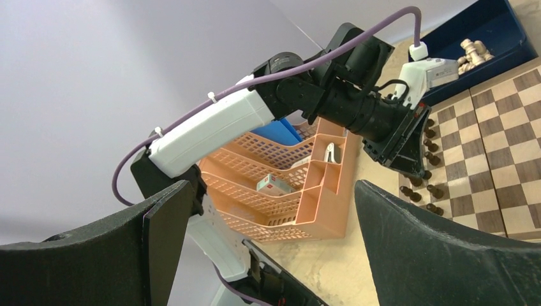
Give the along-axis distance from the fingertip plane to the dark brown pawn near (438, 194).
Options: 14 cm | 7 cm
14 cm
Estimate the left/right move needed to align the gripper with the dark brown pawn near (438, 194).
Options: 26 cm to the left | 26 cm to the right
26 cm to the right
